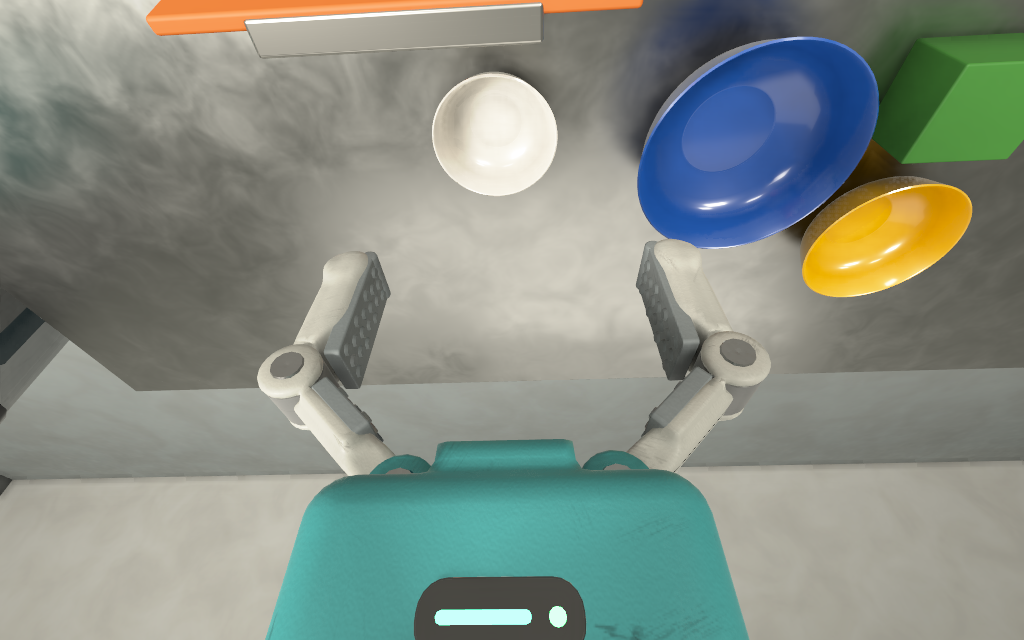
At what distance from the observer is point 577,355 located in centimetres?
69.1

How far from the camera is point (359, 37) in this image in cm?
19.0

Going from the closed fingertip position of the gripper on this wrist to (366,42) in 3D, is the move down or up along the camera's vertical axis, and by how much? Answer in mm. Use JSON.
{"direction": "up", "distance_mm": 108}

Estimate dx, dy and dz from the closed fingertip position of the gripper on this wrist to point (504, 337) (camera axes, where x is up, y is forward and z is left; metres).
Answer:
(-0.042, 0.538, 0.011)

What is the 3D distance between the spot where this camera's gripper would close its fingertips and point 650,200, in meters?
0.35

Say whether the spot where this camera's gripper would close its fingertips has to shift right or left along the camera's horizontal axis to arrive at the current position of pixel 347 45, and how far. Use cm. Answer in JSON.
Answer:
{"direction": "left", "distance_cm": 7.3}

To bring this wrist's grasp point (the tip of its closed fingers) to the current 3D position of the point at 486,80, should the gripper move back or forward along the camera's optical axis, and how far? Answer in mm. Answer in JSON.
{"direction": "forward", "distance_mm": 253}

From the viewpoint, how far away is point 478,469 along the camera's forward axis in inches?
2.50

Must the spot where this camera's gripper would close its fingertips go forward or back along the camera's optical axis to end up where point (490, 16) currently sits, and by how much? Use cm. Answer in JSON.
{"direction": "forward", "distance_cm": 6.5}

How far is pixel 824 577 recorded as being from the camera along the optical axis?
2.62 meters

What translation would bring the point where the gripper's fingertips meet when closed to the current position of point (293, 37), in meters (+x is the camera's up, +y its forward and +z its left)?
(0.109, 0.071, 0.096)

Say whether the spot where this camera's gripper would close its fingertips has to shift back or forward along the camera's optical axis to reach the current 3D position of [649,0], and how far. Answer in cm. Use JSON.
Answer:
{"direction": "forward", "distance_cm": 22.2}

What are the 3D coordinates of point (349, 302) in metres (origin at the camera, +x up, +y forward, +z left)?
(0.004, 0.102, 0.038)

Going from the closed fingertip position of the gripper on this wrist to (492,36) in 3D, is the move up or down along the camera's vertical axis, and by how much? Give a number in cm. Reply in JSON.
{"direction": "up", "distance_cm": 11.0}

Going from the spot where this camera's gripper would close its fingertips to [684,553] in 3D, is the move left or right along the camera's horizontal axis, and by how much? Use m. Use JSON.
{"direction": "right", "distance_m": 0.021}

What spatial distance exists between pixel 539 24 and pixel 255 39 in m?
0.12

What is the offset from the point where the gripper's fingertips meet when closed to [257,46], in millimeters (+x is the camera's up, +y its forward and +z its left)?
(107, 74, 113)

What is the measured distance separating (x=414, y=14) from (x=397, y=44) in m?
0.01

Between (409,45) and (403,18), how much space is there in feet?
0.03

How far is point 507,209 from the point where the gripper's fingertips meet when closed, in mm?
383
